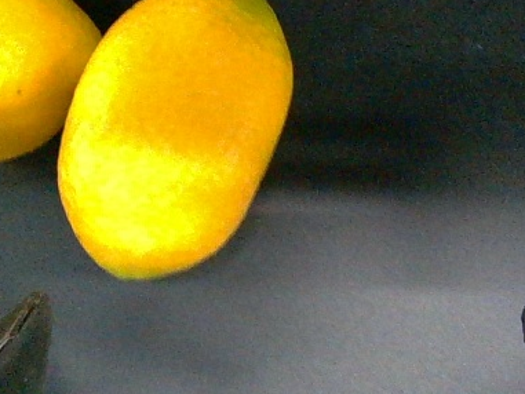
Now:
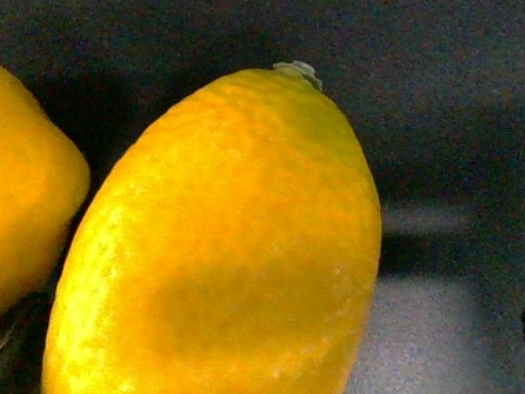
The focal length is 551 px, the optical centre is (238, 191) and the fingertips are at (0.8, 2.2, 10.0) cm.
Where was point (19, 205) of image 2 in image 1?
[61, 50]
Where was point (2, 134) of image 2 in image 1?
[53, 3]
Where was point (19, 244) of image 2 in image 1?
[58, 75]
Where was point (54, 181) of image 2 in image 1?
[81, 40]
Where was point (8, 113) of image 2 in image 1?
out of view
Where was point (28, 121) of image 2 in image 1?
[68, 2]
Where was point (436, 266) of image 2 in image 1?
[360, 180]
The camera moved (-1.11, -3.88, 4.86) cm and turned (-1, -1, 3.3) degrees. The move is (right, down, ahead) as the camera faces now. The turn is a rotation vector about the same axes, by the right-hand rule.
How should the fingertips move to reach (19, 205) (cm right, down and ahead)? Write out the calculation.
Match in image 1: (61, 50)
Lens distortion: small
With the camera's turn undone = (61, 50) rotated by (1, 1, -3.3) degrees = (63, 51)
Parallax in y = 51 - 205 = -154 px
Pixels from centre = 51 - 191 = -140 px
Depth = (focal length × move down - pixels from centre × move ahead) / parallax = (551 × (-3.88) - (-140) × 4.86) / (-154) = (-2137.88 - (-680.4)) / (-154) = -1457.48 / (-154) = 9.5 cm
Right of the camera = (x - centre x) × depth / focal length = (19 - 238) × 9.5 / 551 = -3.8 cm
Down from the camera = (y - centre y) × depth / focal length = (205 - 191) × 9.5 / 551 = 0.2 cm
Offset = (right, down, depth) - fingertips = (-3.8, 0.2, 9.5) - (0.8, 2.2, 10.0) = (-4.6, -2.0, -0.5) cm
Would the fingertips close on that exact spot? no
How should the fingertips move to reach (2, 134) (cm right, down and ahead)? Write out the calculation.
Match in image 1: (53, 3)
Lens distortion: small
With the camera's turn undone = (53, 3) rotated by (1, 1, -3.3) degrees = (52, 4)
Parallax in y = 4 - 134 = -130 px
Pixels from centre = 4 - 191 = -187 px
Depth = (focal length × move down - pixels from centre × move ahead) / parallax = (551 × (-3.88) - (-187) × 4.86) / (-130) = (-2137.88 - (-908.82)) / (-130) = -1229.06 / (-130) = 9.5 cm
Right of the camera = (x - centre x) × depth / focal length = (2 - 238) × 9.5 / 551 = -4.1 cm
Down from the camera = (y - centre y) × depth / focal length = (134 - 191) × 9.5 / 551 = -1.0 cm
Offset = (right, down, depth) - fingertips = (-4.1, -1.0, 9.5) - (0.8, 2.2, 10.0) = (-4.9, -3.2, -0.5) cm
Would the fingertips close on that exact spot? no
